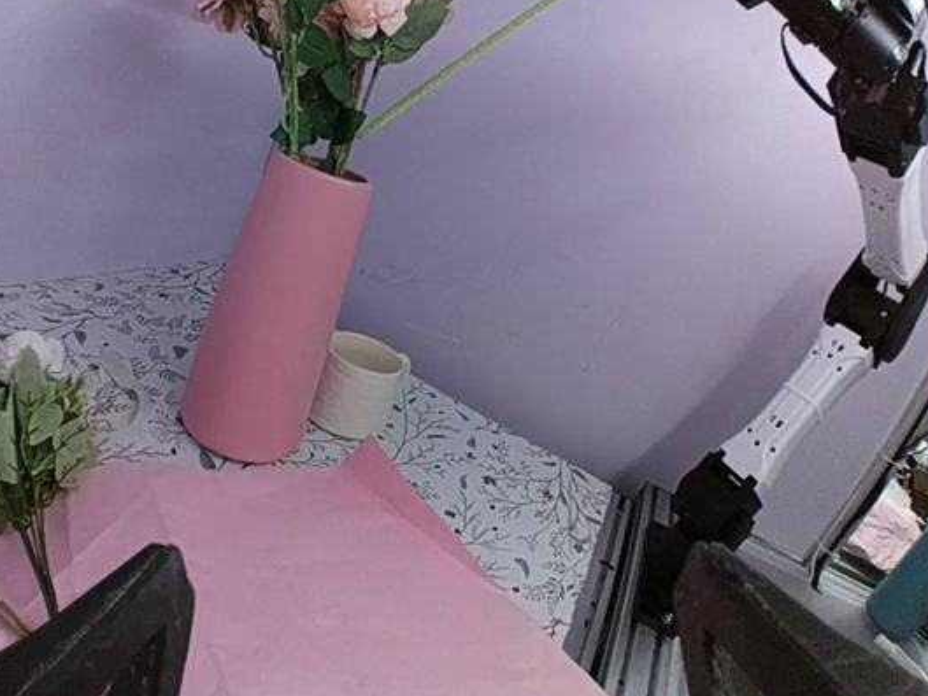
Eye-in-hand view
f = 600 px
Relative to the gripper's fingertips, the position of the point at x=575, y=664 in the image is lower.
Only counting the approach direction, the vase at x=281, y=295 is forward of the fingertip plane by 0.356 m.
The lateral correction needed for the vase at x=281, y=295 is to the left.
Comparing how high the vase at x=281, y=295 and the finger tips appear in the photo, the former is higher.
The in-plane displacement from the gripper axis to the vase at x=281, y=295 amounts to 0.123 m left and 0.123 m down.
